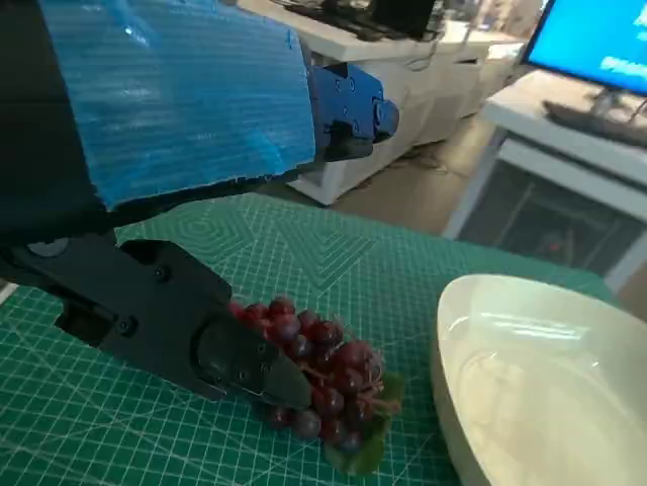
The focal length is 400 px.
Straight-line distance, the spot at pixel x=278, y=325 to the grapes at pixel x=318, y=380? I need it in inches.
1.6 inches
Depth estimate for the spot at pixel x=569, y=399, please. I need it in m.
0.327 meters
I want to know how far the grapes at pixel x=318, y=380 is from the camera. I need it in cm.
23.6 centimeters
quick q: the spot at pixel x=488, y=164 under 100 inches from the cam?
yes
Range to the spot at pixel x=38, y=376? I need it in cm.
24.2 centimeters
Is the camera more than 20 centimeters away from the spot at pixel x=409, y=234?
yes
